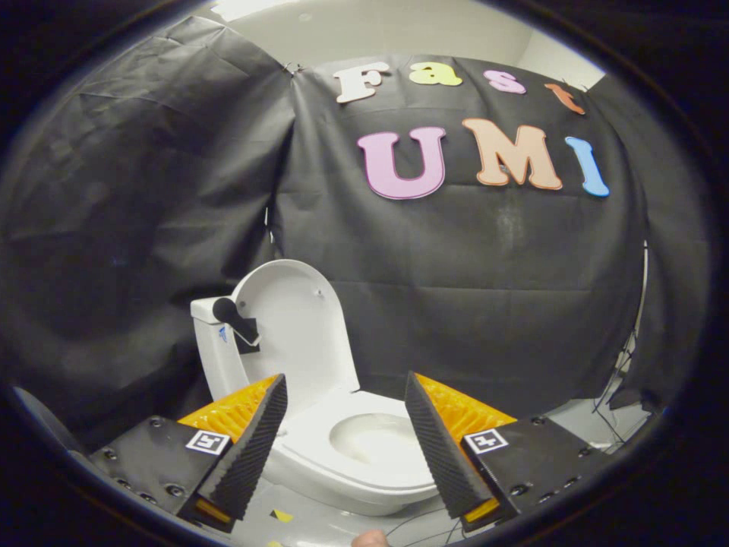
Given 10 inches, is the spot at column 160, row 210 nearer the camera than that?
No.
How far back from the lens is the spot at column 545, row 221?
It's 24.8 inches away.
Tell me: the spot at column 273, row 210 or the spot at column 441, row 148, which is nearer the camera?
The spot at column 441, row 148, I think.
